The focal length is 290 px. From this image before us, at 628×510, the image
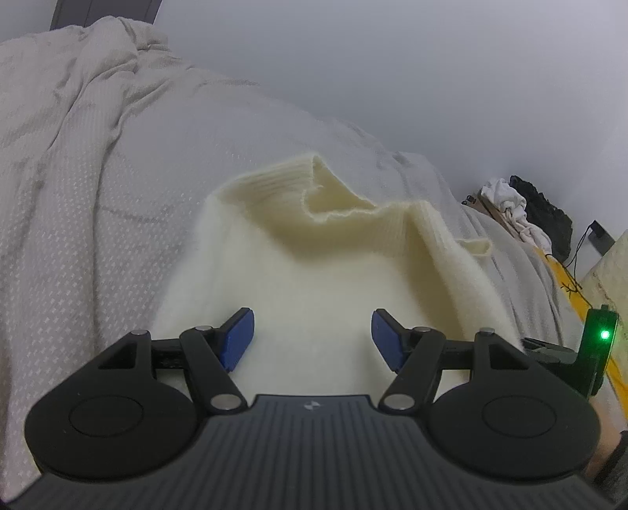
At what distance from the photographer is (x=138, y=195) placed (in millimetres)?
252

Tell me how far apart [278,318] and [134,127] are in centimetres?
33.9

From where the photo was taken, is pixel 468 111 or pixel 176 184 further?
pixel 468 111

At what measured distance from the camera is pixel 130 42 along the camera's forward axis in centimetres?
44.2

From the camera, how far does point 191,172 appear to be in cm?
31.2

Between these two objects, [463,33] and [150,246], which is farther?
[463,33]

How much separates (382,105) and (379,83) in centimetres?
8.8

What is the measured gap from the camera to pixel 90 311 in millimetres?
149

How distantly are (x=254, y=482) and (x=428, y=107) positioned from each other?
3.829 feet

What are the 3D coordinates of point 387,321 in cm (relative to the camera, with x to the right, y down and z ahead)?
(3.4, 3.3, 12.4)

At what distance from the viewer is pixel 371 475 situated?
1.54 inches

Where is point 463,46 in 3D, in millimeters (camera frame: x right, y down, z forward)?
(559, -738, 767)

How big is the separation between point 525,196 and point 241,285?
1199mm

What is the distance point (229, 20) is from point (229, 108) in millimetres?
800

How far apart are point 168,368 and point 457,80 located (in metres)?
1.179

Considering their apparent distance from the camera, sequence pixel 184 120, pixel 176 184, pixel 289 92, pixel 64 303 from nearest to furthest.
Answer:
pixel 64 303
pixel 176 184
pixel 184 120
pixel 289 92

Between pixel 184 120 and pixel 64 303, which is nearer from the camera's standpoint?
pixel 64 303

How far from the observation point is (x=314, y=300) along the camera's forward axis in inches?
7.53

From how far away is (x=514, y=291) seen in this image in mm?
459

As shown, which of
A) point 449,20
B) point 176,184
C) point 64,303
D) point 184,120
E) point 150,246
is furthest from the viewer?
point 449,20

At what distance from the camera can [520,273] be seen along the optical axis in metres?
0.517

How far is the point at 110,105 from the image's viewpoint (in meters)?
0.300

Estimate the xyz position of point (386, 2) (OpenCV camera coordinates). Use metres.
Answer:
(0.275, -0.888, 0.746)
